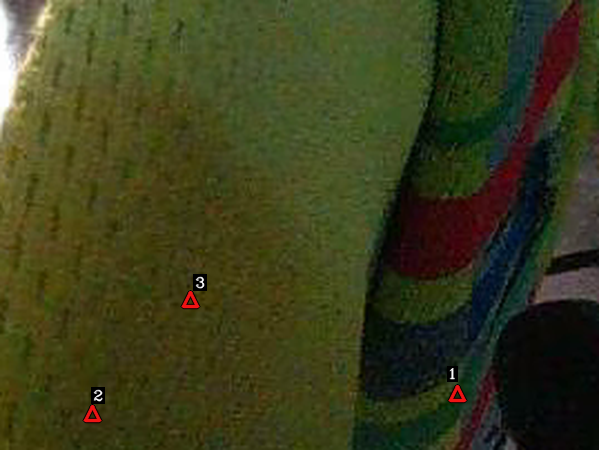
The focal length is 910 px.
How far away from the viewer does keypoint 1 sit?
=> approx. 12.0 centimeters
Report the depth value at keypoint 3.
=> approx. 6.5 centimeters
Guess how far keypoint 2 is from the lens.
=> approx. 5.9 centimeters
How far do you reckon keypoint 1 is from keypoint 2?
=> approx. 7.0 centimeters
